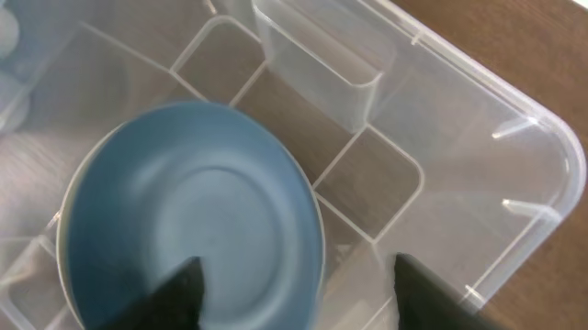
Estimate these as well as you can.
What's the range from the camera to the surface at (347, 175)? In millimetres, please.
254
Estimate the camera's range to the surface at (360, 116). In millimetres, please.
235
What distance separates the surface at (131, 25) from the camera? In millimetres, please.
299
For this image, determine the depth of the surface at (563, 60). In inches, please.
9.5
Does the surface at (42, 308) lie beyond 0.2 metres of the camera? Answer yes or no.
Yes.
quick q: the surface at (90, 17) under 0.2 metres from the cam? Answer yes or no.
No.
